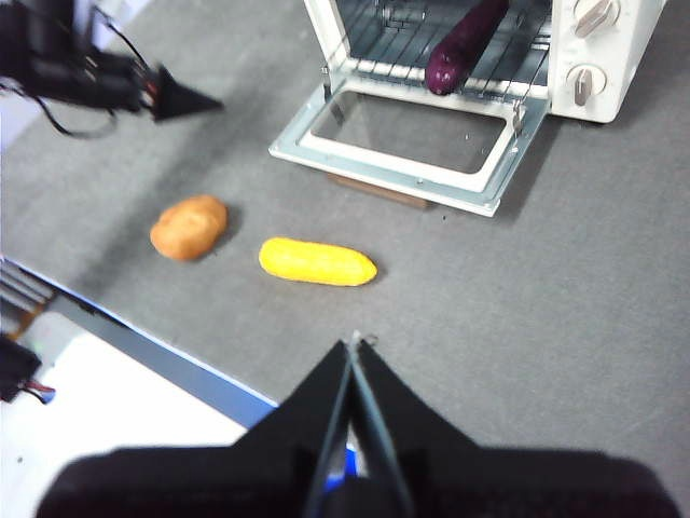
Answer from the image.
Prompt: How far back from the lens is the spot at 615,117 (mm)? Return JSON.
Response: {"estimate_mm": 504}

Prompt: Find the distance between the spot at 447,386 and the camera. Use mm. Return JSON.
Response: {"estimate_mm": 443}

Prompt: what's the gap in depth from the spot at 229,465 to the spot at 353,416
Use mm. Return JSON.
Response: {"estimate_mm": 58}

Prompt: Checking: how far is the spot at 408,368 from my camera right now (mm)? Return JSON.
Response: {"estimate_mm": 461}

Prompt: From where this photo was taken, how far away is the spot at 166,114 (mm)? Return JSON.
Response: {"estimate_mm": 568}

